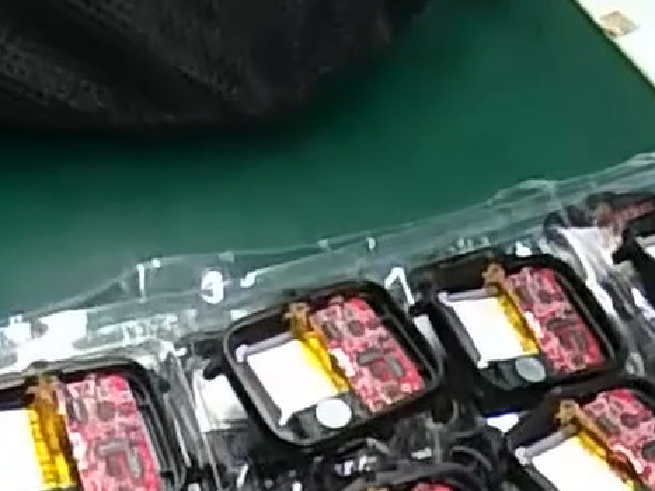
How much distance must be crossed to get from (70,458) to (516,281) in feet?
0.369

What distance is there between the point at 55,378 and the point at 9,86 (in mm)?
148

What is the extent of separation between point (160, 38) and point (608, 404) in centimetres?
18.1

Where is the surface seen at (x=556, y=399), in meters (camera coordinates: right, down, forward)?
(0.050, 0.034, 0.240)

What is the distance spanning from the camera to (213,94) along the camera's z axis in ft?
1.161

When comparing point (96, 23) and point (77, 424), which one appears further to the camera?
point (96, 23)

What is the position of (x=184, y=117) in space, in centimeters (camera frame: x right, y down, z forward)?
(-4.7, -4.2, 35.7)

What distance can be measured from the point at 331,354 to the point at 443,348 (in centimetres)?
2.7

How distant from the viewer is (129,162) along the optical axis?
0.377m

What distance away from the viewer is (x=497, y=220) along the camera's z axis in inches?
11.06

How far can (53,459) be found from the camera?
221mm

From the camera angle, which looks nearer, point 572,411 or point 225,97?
point 572,411

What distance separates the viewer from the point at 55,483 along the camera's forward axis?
0.717 feet

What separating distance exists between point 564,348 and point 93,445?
0.360 feet

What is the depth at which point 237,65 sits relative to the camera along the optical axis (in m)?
0.351

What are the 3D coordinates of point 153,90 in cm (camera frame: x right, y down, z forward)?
(-5.6, -5.0, 35.1)

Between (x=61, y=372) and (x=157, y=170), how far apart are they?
16.1 centimetres

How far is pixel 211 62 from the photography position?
0.348 m

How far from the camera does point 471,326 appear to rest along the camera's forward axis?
25.5 cm

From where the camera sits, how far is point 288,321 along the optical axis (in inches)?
9.84
